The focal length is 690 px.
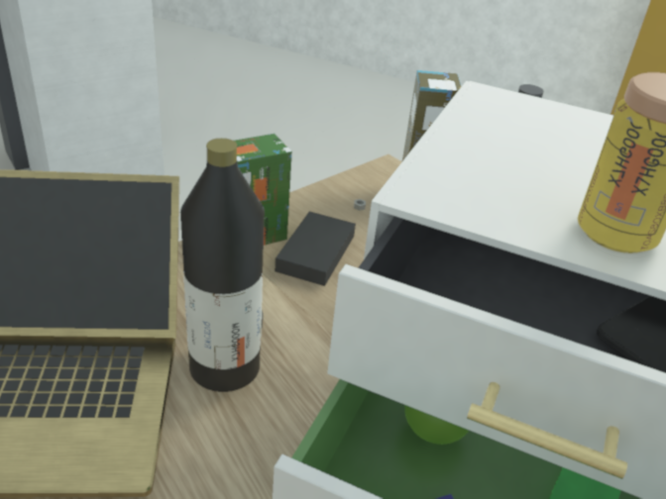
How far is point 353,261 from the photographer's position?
3.466 feet

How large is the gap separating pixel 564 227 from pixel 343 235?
54.8 centimetres

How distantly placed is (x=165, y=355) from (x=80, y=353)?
102 mm

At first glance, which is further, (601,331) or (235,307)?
(235,307)

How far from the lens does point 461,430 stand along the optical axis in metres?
0.613

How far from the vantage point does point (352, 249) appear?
3.552ft

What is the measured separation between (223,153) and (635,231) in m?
0.373

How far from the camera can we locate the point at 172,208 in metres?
0.871

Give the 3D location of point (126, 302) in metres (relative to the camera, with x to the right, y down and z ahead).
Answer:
(-0.262, 0.067, 0.869)

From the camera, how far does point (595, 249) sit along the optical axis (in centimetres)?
52.1

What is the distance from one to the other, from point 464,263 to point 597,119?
20.6 cm

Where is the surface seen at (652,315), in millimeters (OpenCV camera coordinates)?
(287, 59, 626)

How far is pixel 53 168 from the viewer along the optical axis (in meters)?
2.236

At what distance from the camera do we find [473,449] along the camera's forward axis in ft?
2.101

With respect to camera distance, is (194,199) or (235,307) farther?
(235,307)

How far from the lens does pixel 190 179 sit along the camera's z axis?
103.43 inches
